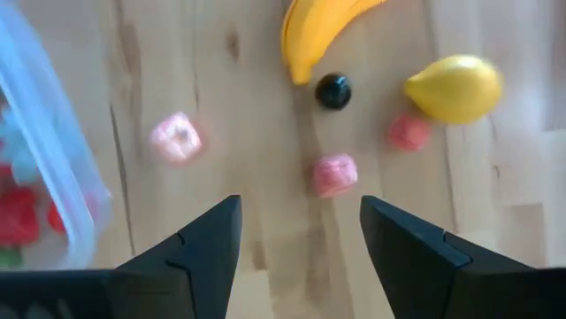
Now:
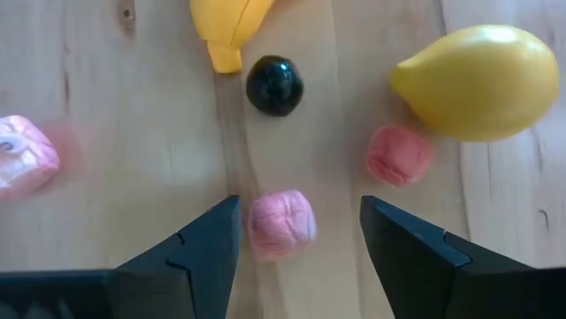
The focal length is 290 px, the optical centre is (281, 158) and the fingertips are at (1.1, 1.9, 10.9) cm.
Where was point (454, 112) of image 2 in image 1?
[442, 107]
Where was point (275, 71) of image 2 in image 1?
[337, 84]
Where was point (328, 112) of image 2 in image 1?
[366, 106]
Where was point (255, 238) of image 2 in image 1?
[319, 182]
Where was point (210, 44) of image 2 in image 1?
[291, 67]
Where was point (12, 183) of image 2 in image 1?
[187, 155]
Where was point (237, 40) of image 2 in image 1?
[309, 63]
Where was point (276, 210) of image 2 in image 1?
[332, 164]
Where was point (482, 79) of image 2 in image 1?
[457, 88]
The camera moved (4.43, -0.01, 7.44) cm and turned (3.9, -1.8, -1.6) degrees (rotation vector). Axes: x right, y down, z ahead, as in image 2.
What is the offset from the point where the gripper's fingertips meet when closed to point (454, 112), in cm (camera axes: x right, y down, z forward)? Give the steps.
Same point in image 1: (442, 107)
Lens distortion: small
Without the rotation = (442, 107) rotated by (-3.9, 1.8, 1.6) degrees = (454, 131)
Shift in y = 131 - 112 = 19 px
Pixels from centre = 131 - 158 = -27 px
Depth = (focal length · move down - pixels from centre · move ahead) / shift = (290 · (-0.01) - (-27) · 7.44) / 19 = (-2.9 - (-200.88)) / 19 = 197.98 / 19 = 10.4 cm
Right of the camera = (x - centre x) · depth / focal length = (454 - 281) · 10.4 / 290 = 6.2 cm
Down from the camera = (y - centre y) · depth / focal length = (112 - 158) · 10.4 / 290 = -1.6 cm
Offset = (right, down, depth) - fingertips = (6.2, -1.6, 10.4) - (1.1, 1.9, 10.9) = (5.1, -3.5, -0.5) cm
If I closed now, would that point be between the fingertips? no
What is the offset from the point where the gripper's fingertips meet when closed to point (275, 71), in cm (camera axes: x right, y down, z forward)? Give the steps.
Same point in image 1: (337, 84)
Lens distortion: small
Without the rotation = (337, 84) rotated by (-3.9, 1.8, 1.6) degrees = (347, 106)
Shift in x = 347 - 275 = 72 px
Pixels from centre = 347 - 281 = 66 px
Depth = (focal length · move right - pixels from centre · move ahead) / shift = (290 · 4.43 - 66 · 7.44) / 72 = (1284.7 - 491.04) / 72 = 793.66 / 72 = 11.0 cm
Right of the camera = (x - centre x) · depth / focal length = (275 - 281) · 11.0 / 290 = -0.2 cm
Down from the camera = (y - centre y) · depth / focal length = (71 - 158) · 11.0 / 290 = -3.3 cm
Offset = (right, down, depth) - fingertips = (-0.2, -3.3, 11.0) - (1.1, 1.9, 10.9) = (-1.3, -5.2, 0.1) cm
If I closed now, would that point be between the fingertips? no
